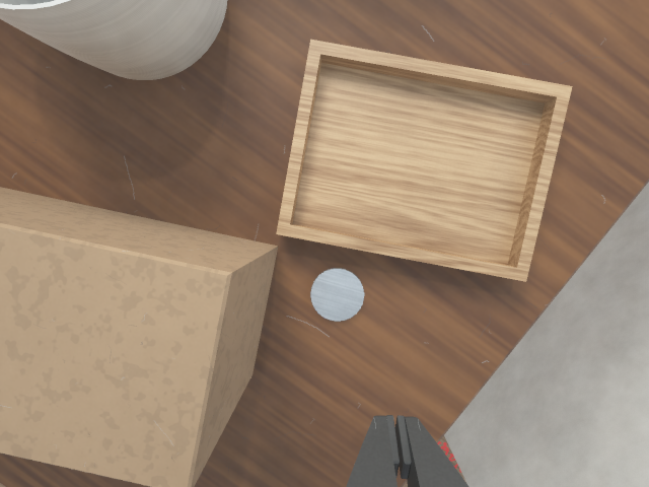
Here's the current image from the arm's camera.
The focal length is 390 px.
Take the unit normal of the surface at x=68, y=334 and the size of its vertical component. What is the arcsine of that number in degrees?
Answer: Around 90 deg.
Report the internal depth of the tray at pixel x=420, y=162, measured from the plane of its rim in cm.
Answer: Around 0.9 cm.
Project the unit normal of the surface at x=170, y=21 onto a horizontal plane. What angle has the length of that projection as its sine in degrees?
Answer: Around 88 deg.
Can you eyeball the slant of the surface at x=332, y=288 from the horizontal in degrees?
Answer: Around 0 deg.
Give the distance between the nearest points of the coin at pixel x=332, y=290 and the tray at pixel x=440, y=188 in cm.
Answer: Around 1.0 cm.
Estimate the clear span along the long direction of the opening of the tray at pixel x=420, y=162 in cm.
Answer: Around 9.2 cm.
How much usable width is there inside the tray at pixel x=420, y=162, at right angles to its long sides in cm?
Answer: Around 6.7 cm.
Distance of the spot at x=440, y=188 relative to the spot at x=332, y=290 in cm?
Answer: Around 6.3 cm.
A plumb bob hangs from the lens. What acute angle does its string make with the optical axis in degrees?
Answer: Around 5 deg.
